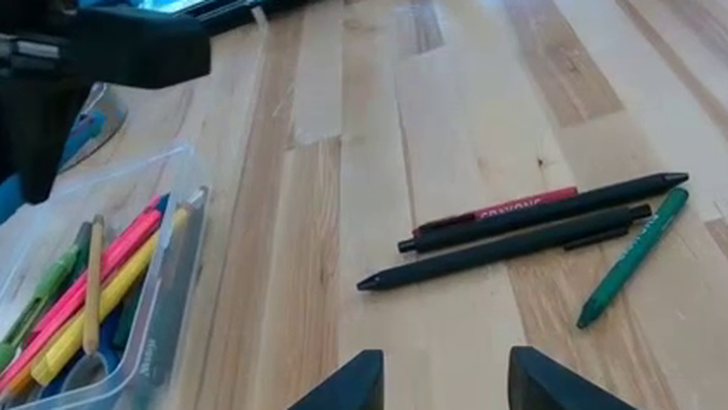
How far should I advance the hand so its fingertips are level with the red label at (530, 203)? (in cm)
19 cm from the fingertips.

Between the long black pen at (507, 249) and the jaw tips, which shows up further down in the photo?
In the photo, the jaw tips appear further down.

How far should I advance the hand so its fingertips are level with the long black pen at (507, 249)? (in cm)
16 cm from the fingertips.

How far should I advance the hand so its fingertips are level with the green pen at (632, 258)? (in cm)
14 cm from the fingertips.

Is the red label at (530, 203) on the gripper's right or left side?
right

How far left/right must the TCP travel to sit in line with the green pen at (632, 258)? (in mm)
Roughly 92 mm right for the green pen at (632, 258).

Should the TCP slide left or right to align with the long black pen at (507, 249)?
Right for the long black pen at (507, 249).

